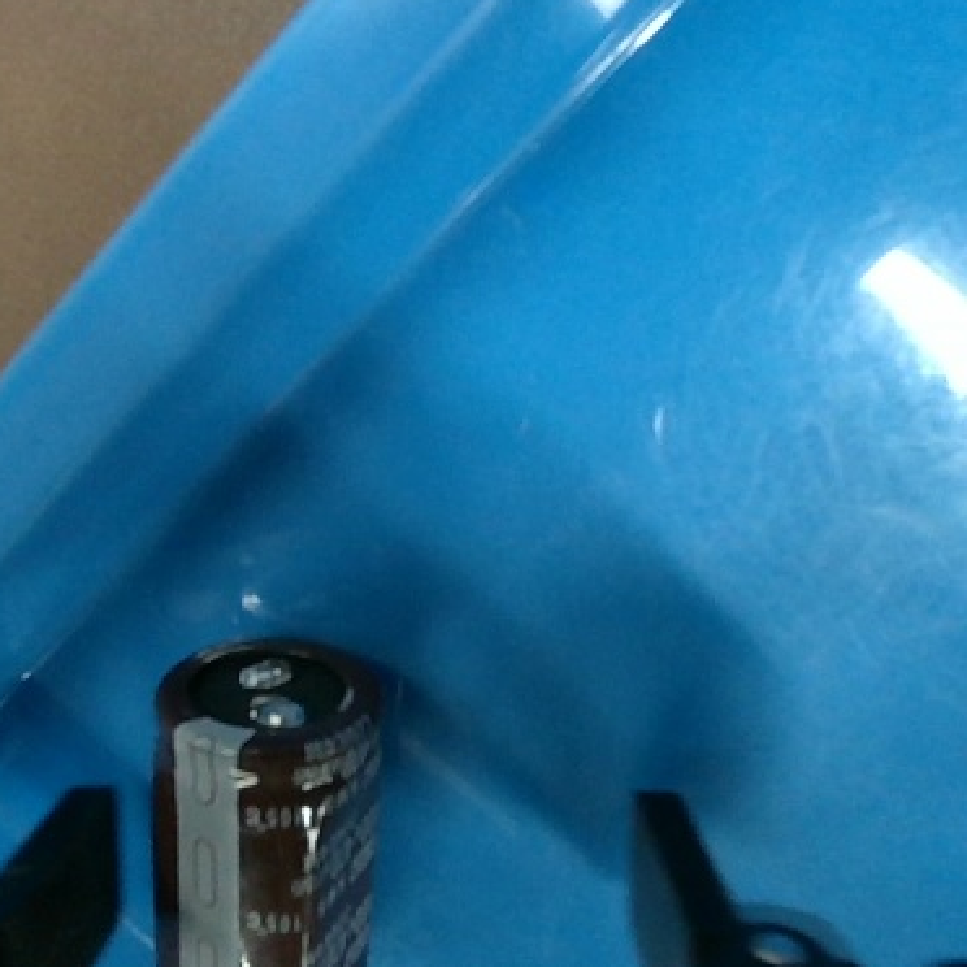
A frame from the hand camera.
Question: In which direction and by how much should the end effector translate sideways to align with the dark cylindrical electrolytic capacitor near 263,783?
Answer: Maybe 1 centimeter to the left.

